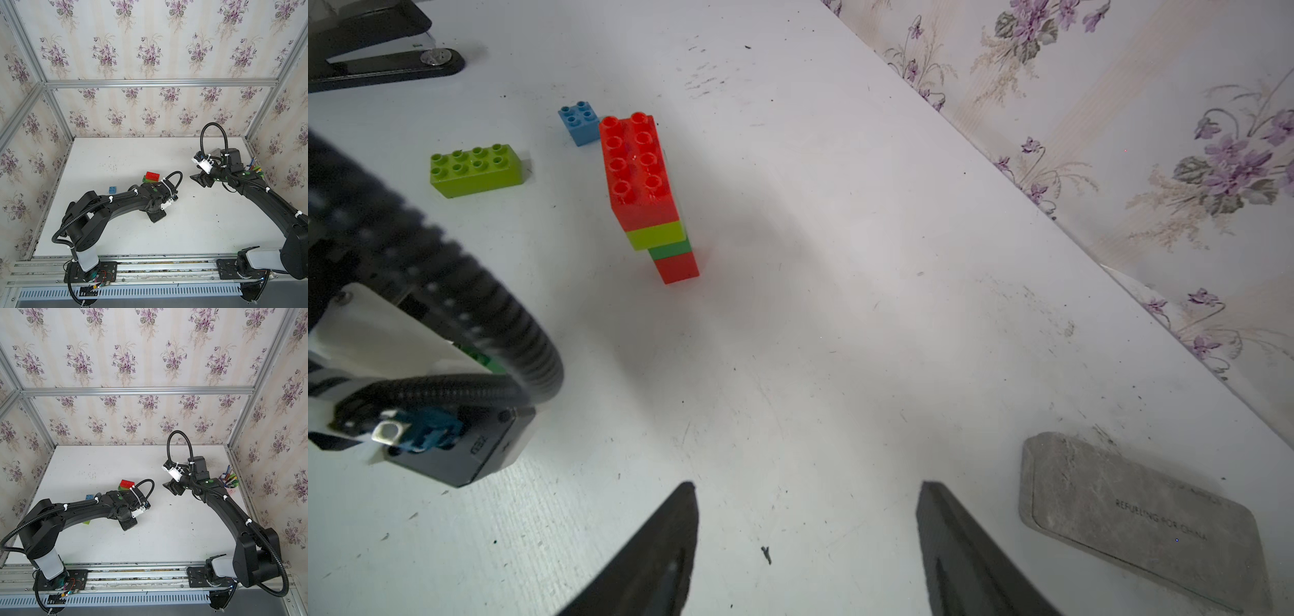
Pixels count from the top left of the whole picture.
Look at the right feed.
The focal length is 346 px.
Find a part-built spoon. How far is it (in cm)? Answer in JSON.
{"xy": [644, 187], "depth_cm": 19.4}
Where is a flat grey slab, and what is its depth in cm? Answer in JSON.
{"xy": [1139, 523], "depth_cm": 25.1}
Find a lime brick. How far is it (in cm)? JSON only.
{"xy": [474, 167], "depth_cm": 31.8}
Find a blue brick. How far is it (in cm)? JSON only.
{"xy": [579, 121], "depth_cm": 36.0}
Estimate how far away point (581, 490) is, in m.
0.25
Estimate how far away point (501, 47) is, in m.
0.42
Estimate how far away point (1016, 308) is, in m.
0.35
